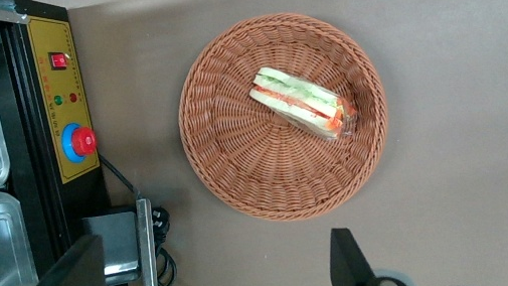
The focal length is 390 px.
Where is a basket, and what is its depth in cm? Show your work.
Pixel: (202, 146)
Opposite edges: (179, 130), (387, 104)
Span in pixels = sqrt((387 - 179)^2 + (130 - 104)^2) = 210 px
Actual span: about 29.4 cm
Distance from the camera = focal length * actual span / span in pixels = 390 * 29.4 / 210 = 54.6 cm
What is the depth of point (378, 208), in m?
0.60
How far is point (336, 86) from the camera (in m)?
0.58
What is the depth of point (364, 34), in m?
0.58
